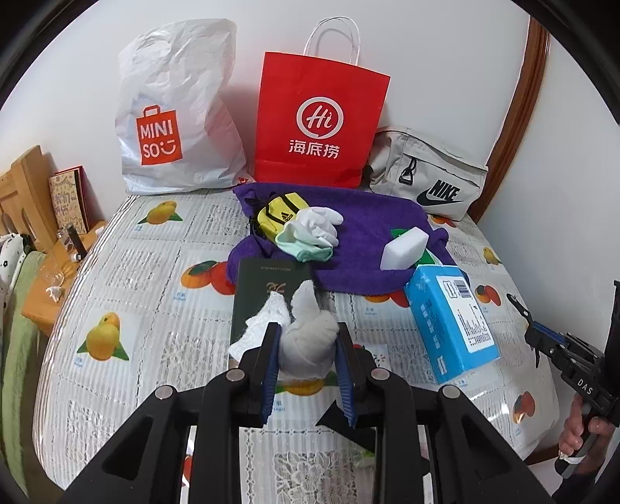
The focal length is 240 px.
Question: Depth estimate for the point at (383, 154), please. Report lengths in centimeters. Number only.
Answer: 46.5

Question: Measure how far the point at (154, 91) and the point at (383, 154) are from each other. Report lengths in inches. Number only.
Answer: 18.3

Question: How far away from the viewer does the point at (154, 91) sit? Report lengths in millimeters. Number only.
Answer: 225

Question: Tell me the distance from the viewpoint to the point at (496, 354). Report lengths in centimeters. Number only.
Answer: 22.3

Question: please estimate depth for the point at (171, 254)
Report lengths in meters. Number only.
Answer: 0.305

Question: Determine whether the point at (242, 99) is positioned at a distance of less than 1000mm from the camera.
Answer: Yes

